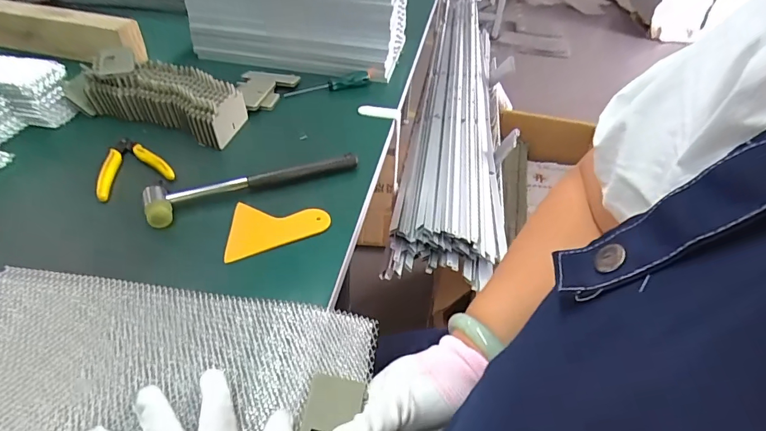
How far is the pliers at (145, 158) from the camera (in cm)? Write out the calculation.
Edge pixels: (95, 195), (173, 170)
True size across the view ~ 9.5 cm
Size in pixels = sqrt((173 - 95)**2 + (195 - 170)**2) = 82 px
Focal length ~ 430 px
Distance from the camera = focal length * true size / size in pixels = 430 * 9.5 / 82 = 49.8 cm
